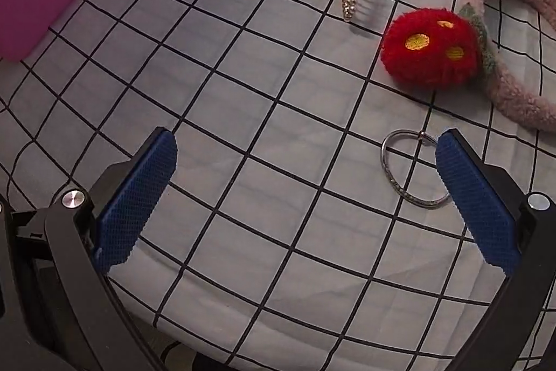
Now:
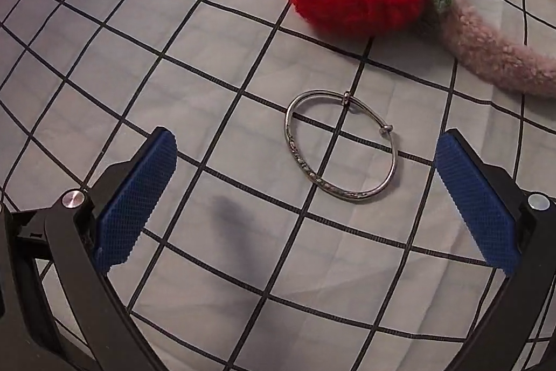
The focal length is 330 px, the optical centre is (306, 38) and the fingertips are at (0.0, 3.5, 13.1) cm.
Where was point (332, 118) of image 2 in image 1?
[411, 149]
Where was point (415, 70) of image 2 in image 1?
[465, 113]
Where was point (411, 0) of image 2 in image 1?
[469, 66]
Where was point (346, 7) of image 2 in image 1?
[428, 72]
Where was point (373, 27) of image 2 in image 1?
[443, 85]
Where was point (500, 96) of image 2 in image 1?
[522, 132]
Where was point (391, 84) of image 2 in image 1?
[449, 124]
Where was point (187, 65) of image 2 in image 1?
[301, 110]
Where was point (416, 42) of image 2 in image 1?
[468, 94]
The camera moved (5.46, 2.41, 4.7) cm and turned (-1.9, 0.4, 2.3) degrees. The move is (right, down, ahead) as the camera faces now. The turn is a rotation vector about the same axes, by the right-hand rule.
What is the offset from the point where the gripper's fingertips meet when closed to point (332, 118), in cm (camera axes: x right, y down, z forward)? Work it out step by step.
In image 1: (411, 149)
Lens distortion: too large to triangulate
Depth by eye ≈ 14.3 cm
Right of the camera = (x - centre x) × depth / focal length = (332 - 306) × 14.3 / 330 = 1.1 cm
Down from the camera = (y - centre y) × depth / focal length = (118 - 38) × 14.3 / 330 = 3.5 cm
From the fingertips = (right, down, depth) - fingertips = (1.1, 3.5, 14.3) - (0.0, 3.5, 13.1) = (1.1, 0.0, 1.2) cm
Between the fingers? maybe
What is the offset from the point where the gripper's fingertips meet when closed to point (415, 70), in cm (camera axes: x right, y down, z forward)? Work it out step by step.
In image 1: (465, 113)
Lens distortion: too large to triangulate
Depth by eye ≈ 15.7 cm
Right of the camera ≈ 5.4 cm
Down from the camera ≈ 1.6 cm
From the fingertips = (right, down, depth) - fingertips = (5.4, 1.6, 15.7) - (0.0, 3.5, 13.1) = (5.4, -1.9, 2.6) cm
Between the fingers? no
